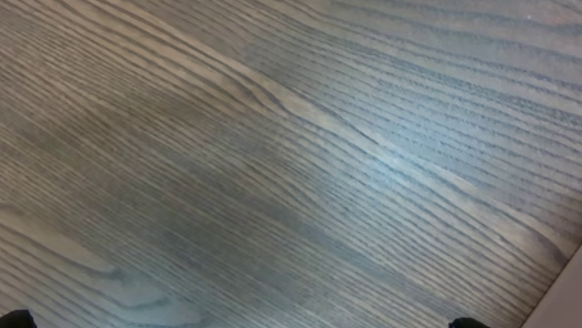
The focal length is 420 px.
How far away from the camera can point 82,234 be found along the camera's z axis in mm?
273

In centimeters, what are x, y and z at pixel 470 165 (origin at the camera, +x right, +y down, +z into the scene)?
(11.3, 0.1, 27.7)

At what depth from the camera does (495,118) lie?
0.277 m

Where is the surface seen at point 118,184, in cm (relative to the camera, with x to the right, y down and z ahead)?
(-11.7, 1.4, 27.2)

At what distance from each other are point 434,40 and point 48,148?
264 mm

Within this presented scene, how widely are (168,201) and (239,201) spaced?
48mm

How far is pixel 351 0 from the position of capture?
27.3 cm

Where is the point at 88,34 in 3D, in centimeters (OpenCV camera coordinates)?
(-13.6, -8.7, 26.9)

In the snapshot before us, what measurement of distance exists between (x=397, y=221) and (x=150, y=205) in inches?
6.43

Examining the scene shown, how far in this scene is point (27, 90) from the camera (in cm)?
26.9

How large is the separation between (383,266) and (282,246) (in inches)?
2.66

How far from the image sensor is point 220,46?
0.892 feet

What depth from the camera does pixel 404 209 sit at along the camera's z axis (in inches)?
10.90

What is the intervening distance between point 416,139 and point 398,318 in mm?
117

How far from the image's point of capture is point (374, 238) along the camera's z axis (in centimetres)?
27.7

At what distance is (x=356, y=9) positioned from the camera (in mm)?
273

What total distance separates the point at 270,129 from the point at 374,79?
0.239ft

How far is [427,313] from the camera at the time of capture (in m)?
0.279
